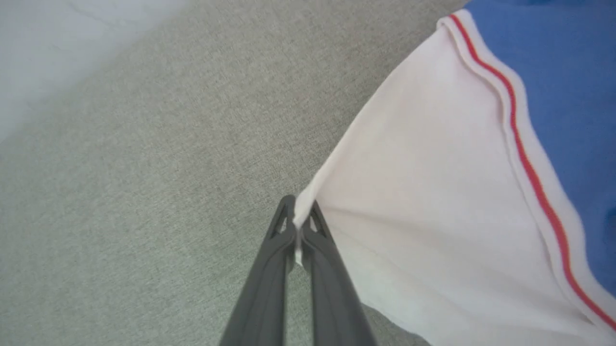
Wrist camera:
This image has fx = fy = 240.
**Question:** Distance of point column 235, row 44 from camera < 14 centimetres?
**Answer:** No.

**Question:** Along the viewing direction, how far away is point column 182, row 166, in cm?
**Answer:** Approximately 16.6 centimetres.

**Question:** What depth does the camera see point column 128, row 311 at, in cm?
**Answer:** Somewhere near 14.8 centimetres.

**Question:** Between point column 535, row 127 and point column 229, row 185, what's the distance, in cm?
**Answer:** Somewhere around 19.2 centimetres.

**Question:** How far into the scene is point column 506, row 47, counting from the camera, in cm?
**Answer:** I'd say 15.1 centimetres.

